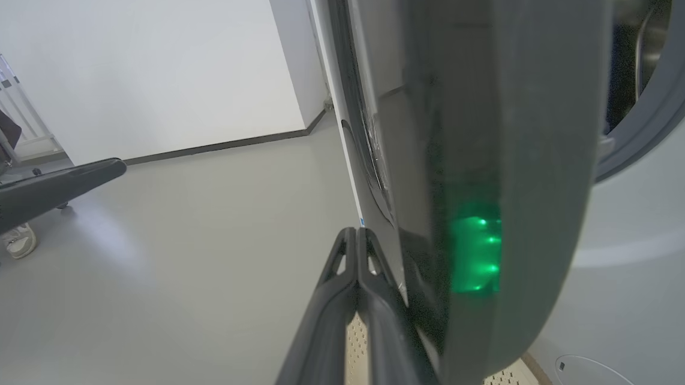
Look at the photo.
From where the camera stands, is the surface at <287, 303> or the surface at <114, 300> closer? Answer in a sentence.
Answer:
The surface at <287, 303> is closer.
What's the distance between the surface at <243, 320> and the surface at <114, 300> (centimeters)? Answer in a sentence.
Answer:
The distance is about 37 cm.
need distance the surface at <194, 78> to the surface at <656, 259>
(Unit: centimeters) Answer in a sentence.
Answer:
My estimate is 176 cm.
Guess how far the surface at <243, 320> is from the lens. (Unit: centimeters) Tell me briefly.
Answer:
Close to 60 cm.
